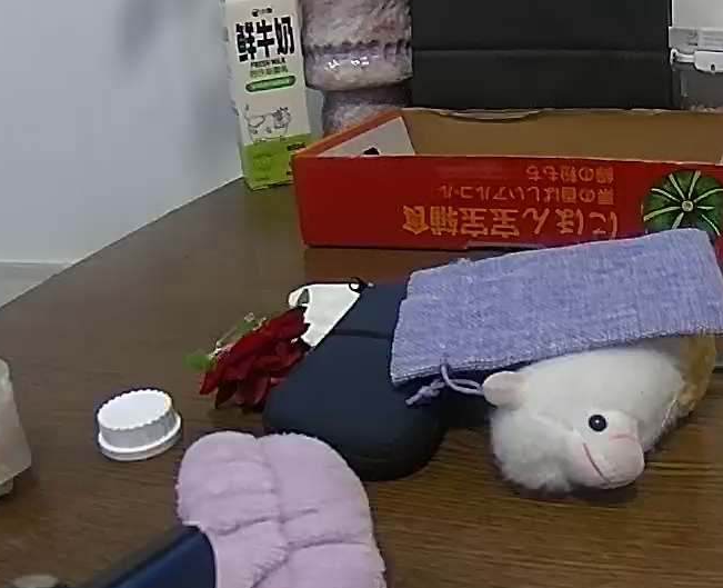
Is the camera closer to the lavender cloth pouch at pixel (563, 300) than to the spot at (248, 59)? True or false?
True
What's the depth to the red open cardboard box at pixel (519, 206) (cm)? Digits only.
55.6
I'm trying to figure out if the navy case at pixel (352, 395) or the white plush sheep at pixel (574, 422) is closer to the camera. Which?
white plush sheep
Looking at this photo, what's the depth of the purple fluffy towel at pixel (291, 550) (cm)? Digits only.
22.7
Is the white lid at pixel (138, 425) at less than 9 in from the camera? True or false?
False
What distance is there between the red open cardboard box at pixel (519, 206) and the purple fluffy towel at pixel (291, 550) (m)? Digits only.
0.377
